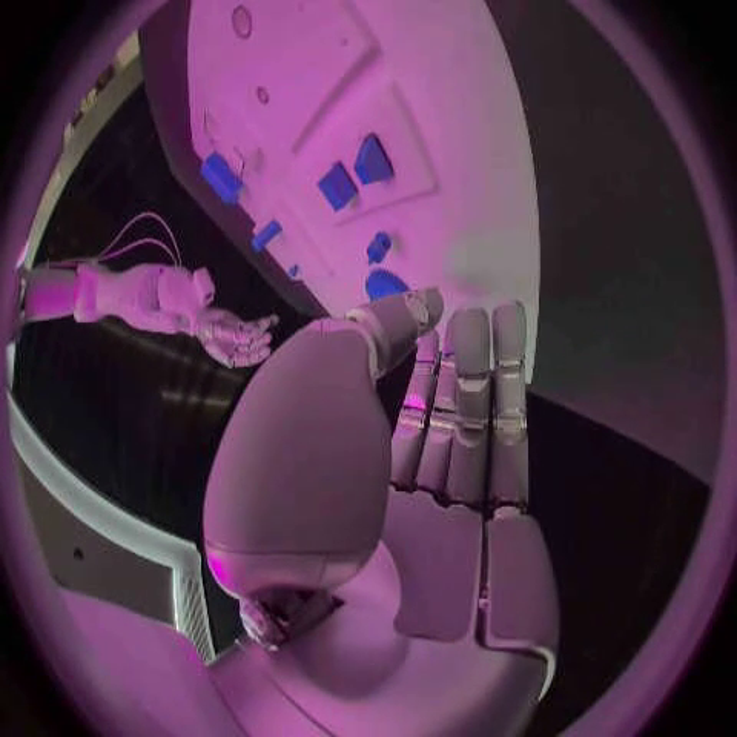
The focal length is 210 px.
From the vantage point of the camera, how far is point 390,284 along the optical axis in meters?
0.194

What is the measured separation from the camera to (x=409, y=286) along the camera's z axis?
0.191 m

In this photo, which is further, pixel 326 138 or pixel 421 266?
pixel 421 266

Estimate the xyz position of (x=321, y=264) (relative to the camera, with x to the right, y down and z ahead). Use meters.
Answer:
(-0.066, -0.116, 0.272)

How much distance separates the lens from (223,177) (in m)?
0.189

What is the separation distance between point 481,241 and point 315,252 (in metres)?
0.208

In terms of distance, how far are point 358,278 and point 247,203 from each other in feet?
0.698

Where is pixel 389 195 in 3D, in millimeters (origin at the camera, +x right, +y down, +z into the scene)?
(13, -91, 118)

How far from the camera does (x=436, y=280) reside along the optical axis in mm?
160

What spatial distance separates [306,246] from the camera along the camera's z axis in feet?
0.822

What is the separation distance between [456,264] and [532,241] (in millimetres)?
56

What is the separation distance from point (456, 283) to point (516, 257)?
5.3 cm

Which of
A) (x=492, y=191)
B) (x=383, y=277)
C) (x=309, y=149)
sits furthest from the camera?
(x=383, y=277)

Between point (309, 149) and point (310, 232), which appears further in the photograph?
point (310, 232)

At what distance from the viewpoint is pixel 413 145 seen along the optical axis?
8.4 centimetres

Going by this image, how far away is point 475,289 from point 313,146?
148mm

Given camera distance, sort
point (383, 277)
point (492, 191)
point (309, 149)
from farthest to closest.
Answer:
point (383, 277) → point (309, 149) → point (492, 191)

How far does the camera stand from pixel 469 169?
8.1cm

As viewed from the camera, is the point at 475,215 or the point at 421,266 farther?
the point at 421,266

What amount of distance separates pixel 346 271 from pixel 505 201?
0.645ft

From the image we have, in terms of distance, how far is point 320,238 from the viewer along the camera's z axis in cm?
22.0

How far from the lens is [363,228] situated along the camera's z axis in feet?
0.538

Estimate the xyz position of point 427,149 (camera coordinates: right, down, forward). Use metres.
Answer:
(0.031, -0.093, 0.084)
